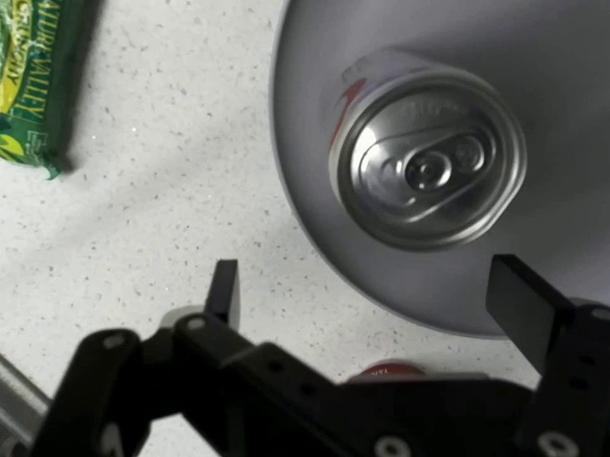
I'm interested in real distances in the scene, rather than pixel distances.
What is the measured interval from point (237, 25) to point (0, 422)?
31.1 cm

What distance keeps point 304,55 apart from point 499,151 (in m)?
0.11

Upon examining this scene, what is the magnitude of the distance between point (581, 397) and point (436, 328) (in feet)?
0.62

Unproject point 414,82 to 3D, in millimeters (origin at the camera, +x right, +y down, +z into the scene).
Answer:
(30, -40, 129)

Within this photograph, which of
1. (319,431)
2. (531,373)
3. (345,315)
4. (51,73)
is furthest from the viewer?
(531,373)

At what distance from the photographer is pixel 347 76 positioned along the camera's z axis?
20.6 cm

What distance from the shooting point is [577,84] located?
0.23 m

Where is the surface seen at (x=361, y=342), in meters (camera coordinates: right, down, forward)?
(0.035, 0.071, 0.293)

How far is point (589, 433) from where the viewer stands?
0.242 feet

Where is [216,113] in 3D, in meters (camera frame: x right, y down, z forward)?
(-0.045, -0.059, 0.234)

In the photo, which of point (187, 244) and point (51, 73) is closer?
point (51, 73)

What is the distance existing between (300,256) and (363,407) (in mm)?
191

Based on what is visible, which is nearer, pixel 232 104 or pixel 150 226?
pixel 232 104

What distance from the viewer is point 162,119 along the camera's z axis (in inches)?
9.22

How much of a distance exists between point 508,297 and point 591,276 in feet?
0.51

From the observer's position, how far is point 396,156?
0.14 m

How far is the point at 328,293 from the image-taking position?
279 mm

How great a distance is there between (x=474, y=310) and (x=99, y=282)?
0.725 feet

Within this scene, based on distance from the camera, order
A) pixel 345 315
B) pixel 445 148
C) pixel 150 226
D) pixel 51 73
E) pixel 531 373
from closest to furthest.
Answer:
pixel 445 148, pixel 51 73, pixel 150 226, pixel 345 315, pixel 531 373

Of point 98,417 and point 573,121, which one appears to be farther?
point 573,121

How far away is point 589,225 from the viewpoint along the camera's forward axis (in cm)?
26.0

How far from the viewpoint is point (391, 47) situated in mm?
221

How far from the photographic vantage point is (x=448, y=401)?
3.55 inches
